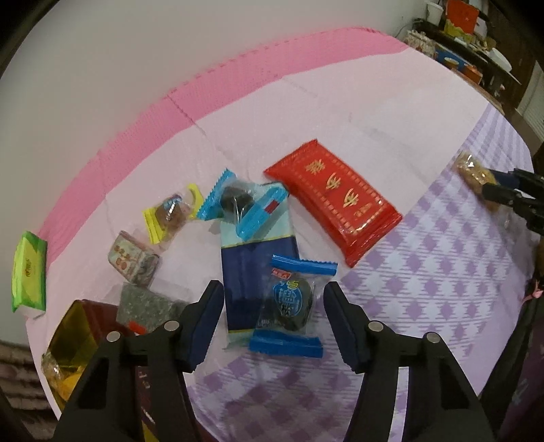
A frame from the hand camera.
Say the depth of the surface at (254, 216). Report lengths in cm.
~13.2 cm
Say the depth of the surface at (393, 273). Report lengths in cm.
~13.7 cm
Say the depth of the surface at (216, 298). Report lengths in cm.
~10.2 cm
Say the depth of the surface at (148, 101). Report lengths in cm.
~27.1 cm
Say the depth of the surface at (388, 290). Report lengths in cm.
~13.3 cm
Say the depth of the surface at (386, 341). Report lengths in cm.
~6.4 cm
Where along the depth axis is the surface at (311, 262), counting from the camera, in cm?
~12.4 cm
